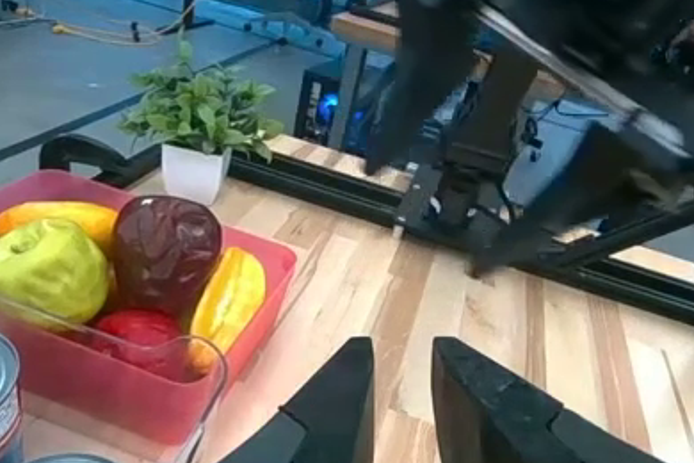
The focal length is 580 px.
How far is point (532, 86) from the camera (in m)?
0.58
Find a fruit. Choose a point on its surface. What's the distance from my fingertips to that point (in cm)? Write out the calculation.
Where the fingertips would meet: pixel (409, 361), depth ~ 11.0 cm
Fruit: pixel (45, 262), depth ~ 35.4 cm
Ahead = object depth - fingertip depth = 35.4 - 11.0 = 24.4 cm
Right of the fingertips ~ -20.2 cm
Down from the fingertips ~ -1.8 cm
Straight-line distance = sqrt(ahead**2 + right**2 + down**2) = sqrt(24.4**2 + (-20.2)**2 + (-1.8)**2) = 31.7 cm
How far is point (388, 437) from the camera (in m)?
0.43
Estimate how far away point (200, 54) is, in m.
3.82
